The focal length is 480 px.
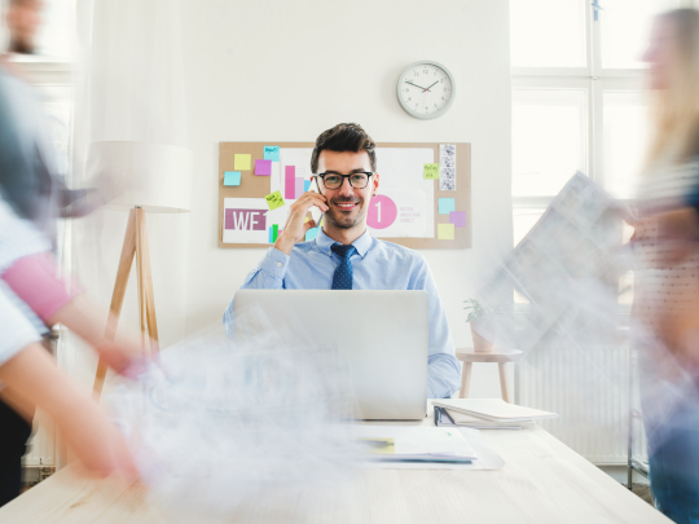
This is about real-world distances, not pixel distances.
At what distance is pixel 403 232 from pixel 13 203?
189 centimetres

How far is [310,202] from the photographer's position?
173 cm

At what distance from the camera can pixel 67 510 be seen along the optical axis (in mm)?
584

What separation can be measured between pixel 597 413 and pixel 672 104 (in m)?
0.39

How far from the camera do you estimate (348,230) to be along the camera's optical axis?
71.4 inches

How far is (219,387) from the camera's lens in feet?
1.98

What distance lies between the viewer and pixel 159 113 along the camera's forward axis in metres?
2.51

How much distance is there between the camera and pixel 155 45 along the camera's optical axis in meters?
2.50

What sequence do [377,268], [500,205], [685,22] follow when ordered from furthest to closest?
[500,205], [377,268], [685,22]

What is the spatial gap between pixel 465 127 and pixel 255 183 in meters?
1.24

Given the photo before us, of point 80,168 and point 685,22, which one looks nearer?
point 685,22

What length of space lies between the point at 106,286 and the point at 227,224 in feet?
2.30

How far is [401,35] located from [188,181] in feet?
5.02

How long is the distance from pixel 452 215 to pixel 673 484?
2.00 metres

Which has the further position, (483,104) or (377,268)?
(483,104)

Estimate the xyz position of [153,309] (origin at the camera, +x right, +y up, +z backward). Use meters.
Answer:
(-0.86, -0.21, -2.07)

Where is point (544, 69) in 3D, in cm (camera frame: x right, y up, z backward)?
(114, 113, -282)

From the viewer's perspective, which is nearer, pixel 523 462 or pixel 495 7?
pixel 523 462

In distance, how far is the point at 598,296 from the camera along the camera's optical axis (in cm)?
57

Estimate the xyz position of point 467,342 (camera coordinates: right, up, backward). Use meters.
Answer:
(0.66, -0.45, -2.69)

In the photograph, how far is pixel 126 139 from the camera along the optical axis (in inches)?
93.4

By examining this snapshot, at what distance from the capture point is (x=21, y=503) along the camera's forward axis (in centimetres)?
60

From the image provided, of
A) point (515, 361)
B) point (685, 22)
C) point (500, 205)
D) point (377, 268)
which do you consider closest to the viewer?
point (685, 22)
